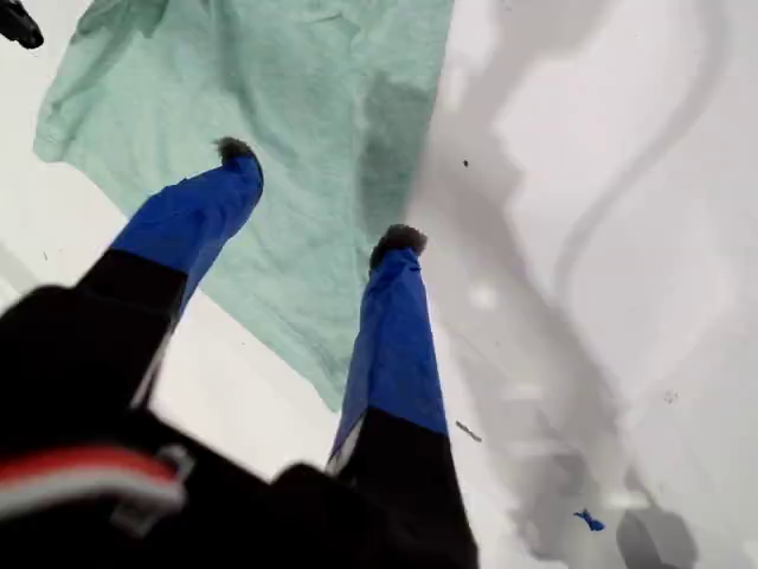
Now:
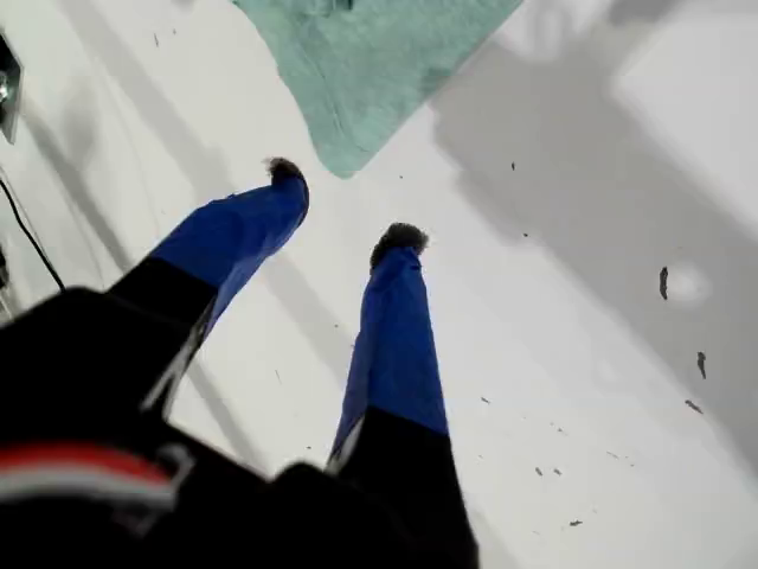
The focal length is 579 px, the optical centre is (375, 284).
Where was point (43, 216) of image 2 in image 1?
out of view
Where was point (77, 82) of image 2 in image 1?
out of view
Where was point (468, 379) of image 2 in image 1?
[302, 436]
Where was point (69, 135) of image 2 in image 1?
out of view
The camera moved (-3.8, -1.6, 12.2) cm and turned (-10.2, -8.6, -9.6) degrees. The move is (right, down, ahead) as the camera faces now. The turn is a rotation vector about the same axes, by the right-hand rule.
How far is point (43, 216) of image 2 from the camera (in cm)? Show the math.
Match in image 1: out of view, so can't triangulate
Estimated depth ≈ 50.8 cm
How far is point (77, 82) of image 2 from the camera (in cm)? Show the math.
Match in image 1: out of view, so can't triangulate
Estimated depth ≈ 37.9 cm
